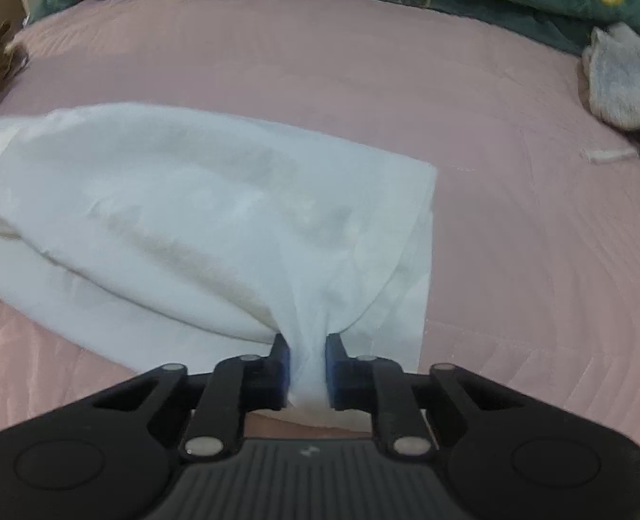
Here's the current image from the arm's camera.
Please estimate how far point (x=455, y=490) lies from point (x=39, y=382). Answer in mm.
About 196 mm, straight-line.

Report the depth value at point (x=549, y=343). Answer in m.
0.162 m from the camera.

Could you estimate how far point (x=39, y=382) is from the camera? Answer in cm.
About 13.6 cm from the camera.

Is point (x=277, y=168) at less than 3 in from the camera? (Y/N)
N

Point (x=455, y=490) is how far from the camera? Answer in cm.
Around 4.5 cm.

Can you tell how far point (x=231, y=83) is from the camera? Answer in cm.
Point (x=231, y=83) sits about 28.5 cm away.

